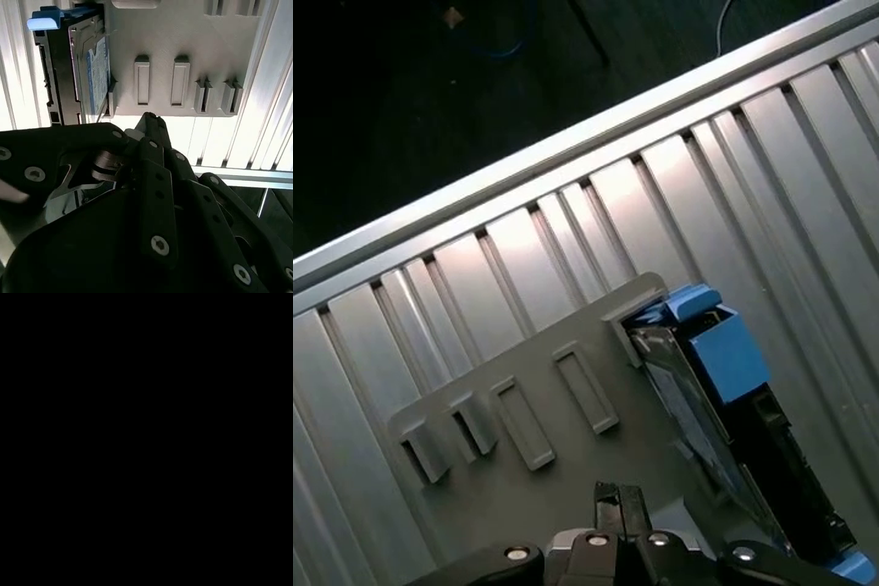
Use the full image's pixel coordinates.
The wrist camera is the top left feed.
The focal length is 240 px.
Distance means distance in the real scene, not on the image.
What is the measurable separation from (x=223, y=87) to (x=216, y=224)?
0.260 m

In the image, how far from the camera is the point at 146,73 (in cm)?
29.1

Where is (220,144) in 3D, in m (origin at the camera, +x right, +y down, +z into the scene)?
(0.110, -0.003, 0.364)

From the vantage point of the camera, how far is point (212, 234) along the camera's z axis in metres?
0.077

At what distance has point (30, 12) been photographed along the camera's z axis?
0.265 meters

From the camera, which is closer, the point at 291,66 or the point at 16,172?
the point at 16,172

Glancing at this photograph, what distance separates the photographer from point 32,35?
278 millimetres

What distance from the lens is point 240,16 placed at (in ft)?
0.879

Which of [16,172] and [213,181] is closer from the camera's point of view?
[16,172]

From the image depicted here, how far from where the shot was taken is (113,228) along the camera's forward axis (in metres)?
0.074

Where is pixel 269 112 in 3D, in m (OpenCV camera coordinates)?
(0.168, -0.046, 0.337)

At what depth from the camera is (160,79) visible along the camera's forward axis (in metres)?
0.302

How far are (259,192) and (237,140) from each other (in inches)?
44.94

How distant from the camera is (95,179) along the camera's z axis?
0.371 feet

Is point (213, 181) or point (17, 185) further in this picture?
point (213, 181)

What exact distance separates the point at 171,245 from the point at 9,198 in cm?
5.1

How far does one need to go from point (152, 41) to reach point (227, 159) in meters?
0.212
